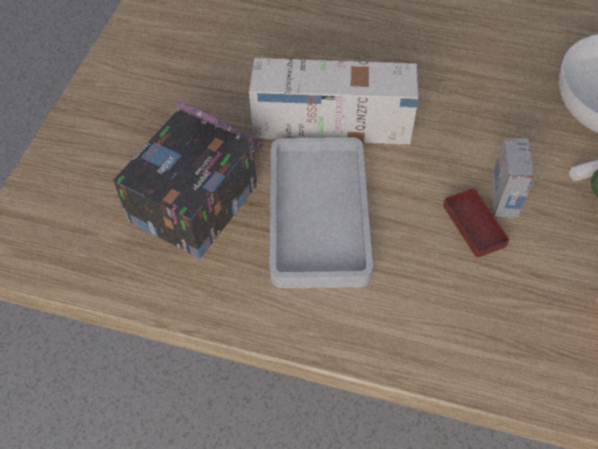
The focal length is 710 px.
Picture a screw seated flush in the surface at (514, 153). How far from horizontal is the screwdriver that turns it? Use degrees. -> Around 90°.
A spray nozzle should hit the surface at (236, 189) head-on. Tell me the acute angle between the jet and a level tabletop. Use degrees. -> Around 0°.
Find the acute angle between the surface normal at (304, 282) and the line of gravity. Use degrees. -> Around 89°.
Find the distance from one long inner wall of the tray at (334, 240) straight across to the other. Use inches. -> Around 3 inches.
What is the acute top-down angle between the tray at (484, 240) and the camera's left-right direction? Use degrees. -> Around 68°.
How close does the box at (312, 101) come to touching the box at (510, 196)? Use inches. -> Around 4 inches.
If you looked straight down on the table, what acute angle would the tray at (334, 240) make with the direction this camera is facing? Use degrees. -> Around 0°.
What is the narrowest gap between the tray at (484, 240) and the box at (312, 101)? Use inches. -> Around 3 inches.
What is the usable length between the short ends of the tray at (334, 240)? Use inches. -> Around 6 inches.
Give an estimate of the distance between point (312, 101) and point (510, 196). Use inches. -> Around 9 inches.
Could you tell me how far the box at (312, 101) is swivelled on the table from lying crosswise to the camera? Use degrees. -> Around 3°.
